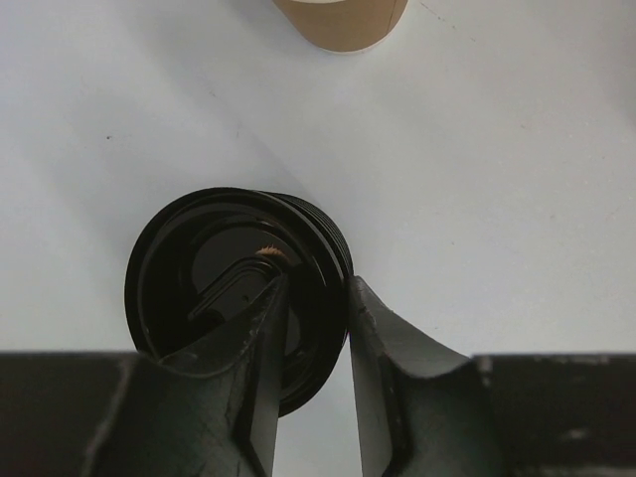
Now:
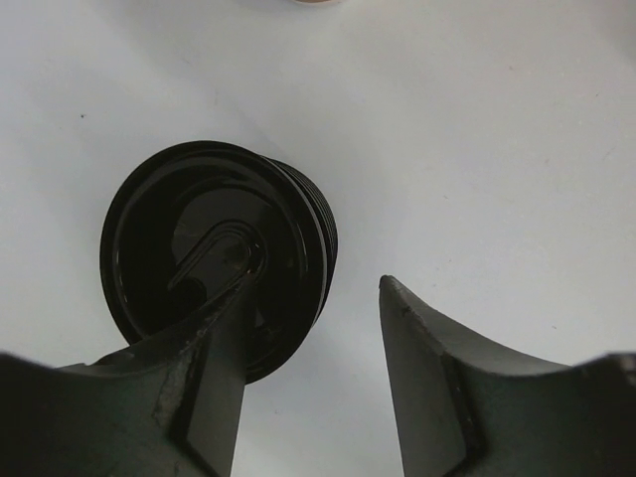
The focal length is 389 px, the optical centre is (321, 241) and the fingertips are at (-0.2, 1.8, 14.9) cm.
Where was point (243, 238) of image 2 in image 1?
[263, 276]
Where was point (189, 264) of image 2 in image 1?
[210, 298]
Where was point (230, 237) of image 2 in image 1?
[250, 274]
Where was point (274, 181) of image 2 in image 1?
[290, 221]
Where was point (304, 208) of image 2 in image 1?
[318, 242]
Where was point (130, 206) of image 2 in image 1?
[157, 243]
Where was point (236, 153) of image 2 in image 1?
[254, 196]
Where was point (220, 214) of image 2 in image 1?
[240, 252]
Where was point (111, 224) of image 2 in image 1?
[138, 257]
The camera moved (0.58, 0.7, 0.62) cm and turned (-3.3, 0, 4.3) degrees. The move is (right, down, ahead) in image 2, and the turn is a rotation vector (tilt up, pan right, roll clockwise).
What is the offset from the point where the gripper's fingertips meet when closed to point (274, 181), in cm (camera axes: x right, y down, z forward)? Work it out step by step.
In image 1: (290, 221)
Lens distortion: small
Without the rotation = (290, 221) rotated by (3.3, 0, -4.3) degrees = (288, 201)
Shift in y = 201 − 181 = 20 px
Pixels from centre = 201 − 241 = -40 px
Depth = (focal length × move down − pixels from centre × move ahead) / shift = (389 × 0.7 − (-40) × 0.62) / 20 = (272.3 − (-24.8)) / 20 = 297.1 / 20 = 14.9 cm
Right of the camera = (x − centre x) × depth / focal length = (274 − 321) × 14.9 / 389 = -1.8 cm
Down from the camera = (y − centre y) × depth / focal length = (181 − 241) × 14.9 / 389 = -2.3 cm
Offset = (right, down, depth) − fingertips = (-1.8, -2.3, 14.9) − (-0.2, 1.8, 14.9) = (-1.6, -4.1, 0.0) cm
If I closed now, would that point be between the fingertips? no
